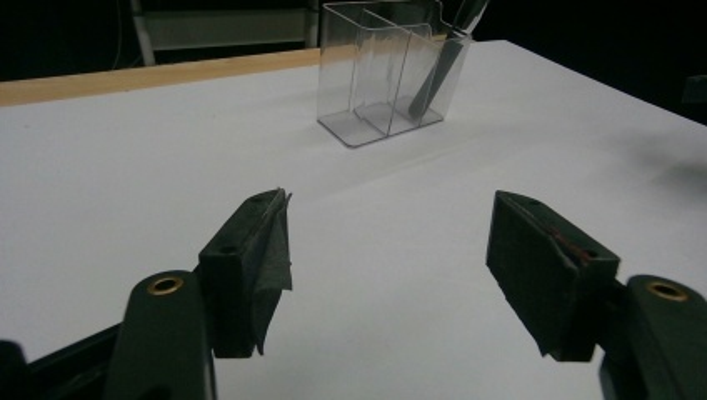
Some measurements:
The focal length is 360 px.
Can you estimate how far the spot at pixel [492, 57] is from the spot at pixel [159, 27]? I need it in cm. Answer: 136.3 centimeters
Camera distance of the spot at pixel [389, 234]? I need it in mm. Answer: 245 millimeters
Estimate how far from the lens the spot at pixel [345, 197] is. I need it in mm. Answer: 267 millimeters
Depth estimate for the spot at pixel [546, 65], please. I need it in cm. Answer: 56.6 centimeters
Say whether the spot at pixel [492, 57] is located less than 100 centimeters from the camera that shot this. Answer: yep
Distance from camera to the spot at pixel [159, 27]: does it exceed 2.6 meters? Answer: nope
